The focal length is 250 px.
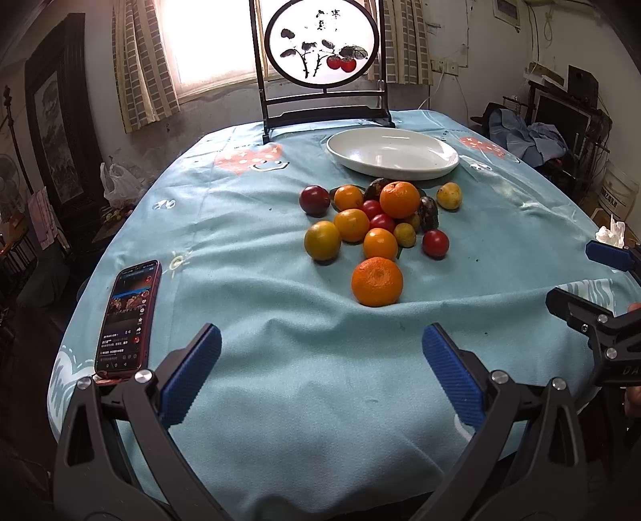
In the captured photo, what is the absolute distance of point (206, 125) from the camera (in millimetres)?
1099

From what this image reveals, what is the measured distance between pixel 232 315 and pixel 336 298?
0.317ft

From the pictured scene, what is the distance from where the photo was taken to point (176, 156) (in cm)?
116.7

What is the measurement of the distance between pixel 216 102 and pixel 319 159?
99.3 cm

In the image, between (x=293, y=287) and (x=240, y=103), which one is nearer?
(x=293, y=287)

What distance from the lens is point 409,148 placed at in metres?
0.48

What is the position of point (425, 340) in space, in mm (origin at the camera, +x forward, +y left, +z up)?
(107, -51, -42)

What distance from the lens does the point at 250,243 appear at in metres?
0.29

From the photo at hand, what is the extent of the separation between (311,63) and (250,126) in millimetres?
316

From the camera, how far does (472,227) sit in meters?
0.28

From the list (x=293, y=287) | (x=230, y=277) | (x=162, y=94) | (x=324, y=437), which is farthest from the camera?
(x=162, y=94)

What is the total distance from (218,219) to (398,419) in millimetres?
323

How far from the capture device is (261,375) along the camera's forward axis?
6.52 inches

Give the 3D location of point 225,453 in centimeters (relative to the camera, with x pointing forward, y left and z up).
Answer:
(11.5, 6.3, -13.3)

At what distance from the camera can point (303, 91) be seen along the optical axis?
106.9 centimetres

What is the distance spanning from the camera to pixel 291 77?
0.55 m

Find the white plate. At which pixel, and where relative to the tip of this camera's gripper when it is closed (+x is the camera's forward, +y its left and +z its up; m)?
(393, 154), offset (0.322, -0.146, 0.234)

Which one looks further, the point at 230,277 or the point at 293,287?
the point at 230,277
